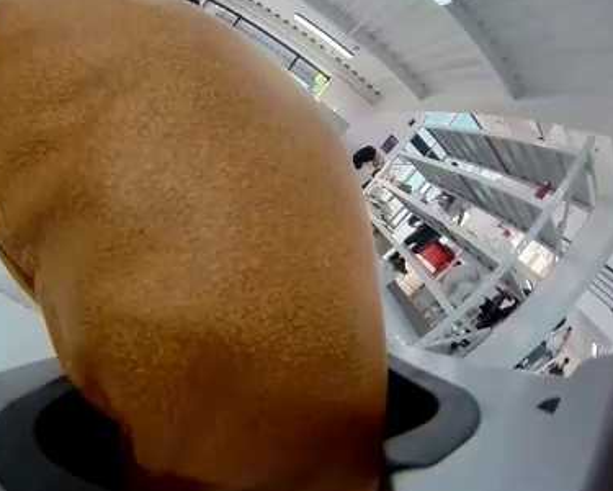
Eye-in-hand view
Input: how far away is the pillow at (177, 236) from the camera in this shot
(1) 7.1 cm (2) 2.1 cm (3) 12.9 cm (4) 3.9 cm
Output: 1
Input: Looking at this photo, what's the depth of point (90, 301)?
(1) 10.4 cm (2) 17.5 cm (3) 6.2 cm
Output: 3
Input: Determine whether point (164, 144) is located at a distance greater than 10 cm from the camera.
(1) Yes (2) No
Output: 2
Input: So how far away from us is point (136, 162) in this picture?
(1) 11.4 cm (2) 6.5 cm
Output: 2
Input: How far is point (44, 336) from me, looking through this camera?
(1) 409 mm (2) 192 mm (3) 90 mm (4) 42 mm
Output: 2
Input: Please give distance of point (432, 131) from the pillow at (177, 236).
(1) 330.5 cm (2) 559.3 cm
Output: 1
